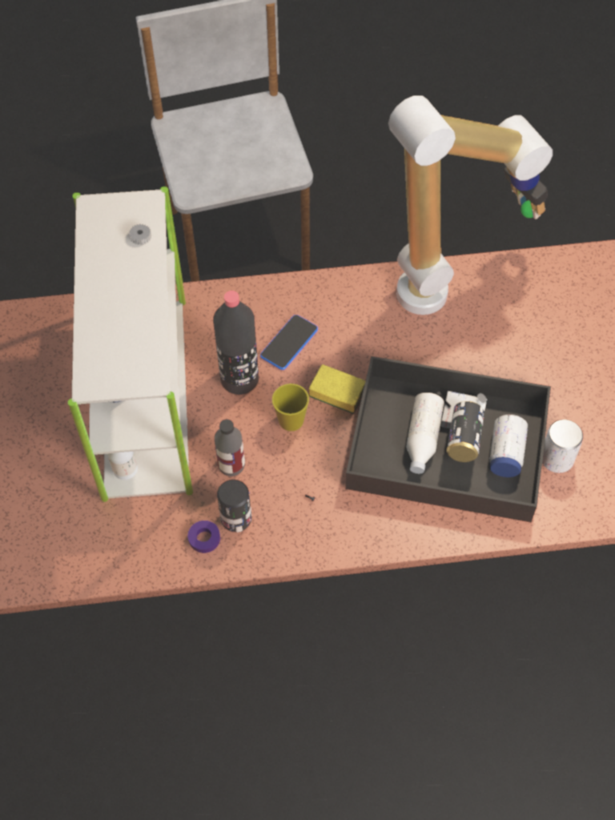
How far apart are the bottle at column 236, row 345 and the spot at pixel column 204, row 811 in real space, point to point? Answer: 1.35 m
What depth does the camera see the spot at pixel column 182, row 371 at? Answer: 2.68 m
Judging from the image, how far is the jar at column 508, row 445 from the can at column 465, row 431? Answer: 0.10 m
